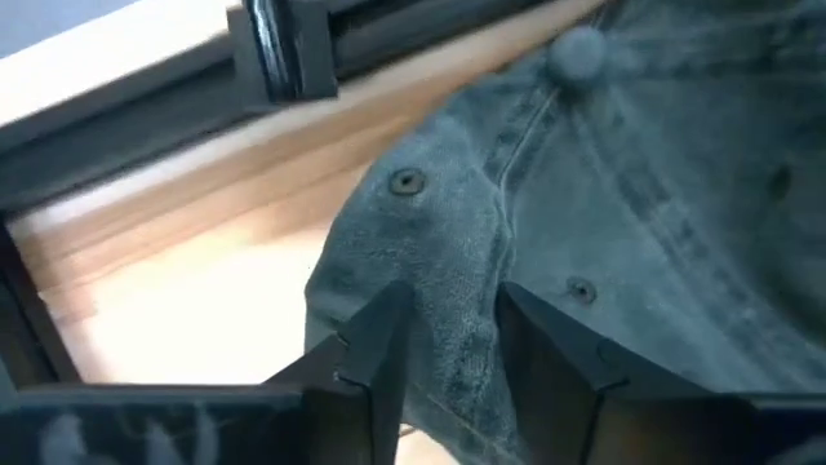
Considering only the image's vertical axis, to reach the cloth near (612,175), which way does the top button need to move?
down
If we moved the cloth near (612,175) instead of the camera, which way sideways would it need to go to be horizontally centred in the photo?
left
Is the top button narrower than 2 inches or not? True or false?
true
